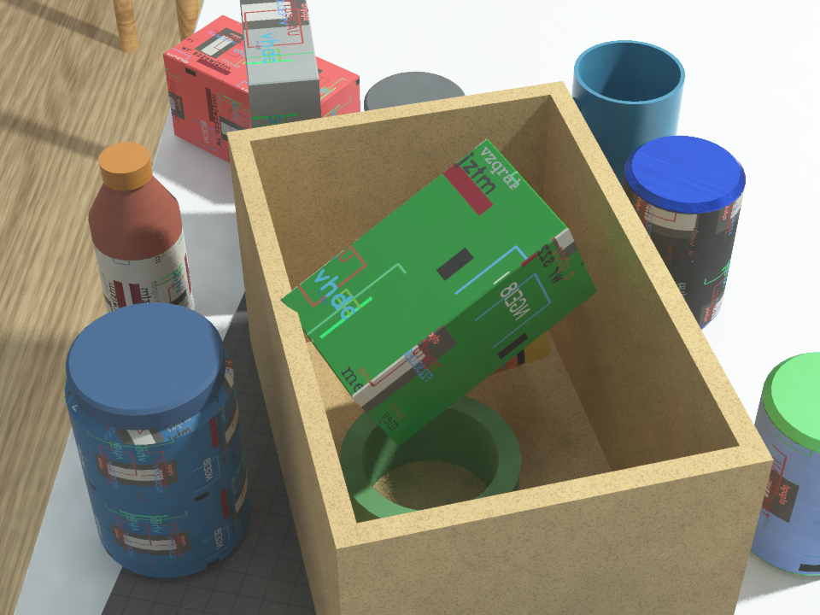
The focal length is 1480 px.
how far the box at column 442, row 292 from the bottle at column 137, row 233
About 248mm, straight-line.
Measure the straight-line distance from the jar at column 159, row 438 to the can at column 688, row 213.
They're about 348mm apart.
Distance between point column 314, row 204 and point column 336, row 482 please
approx 261mm
what is distance of the jar at column 159, row 438 to the camera
It's roughly 740mm from the lens.
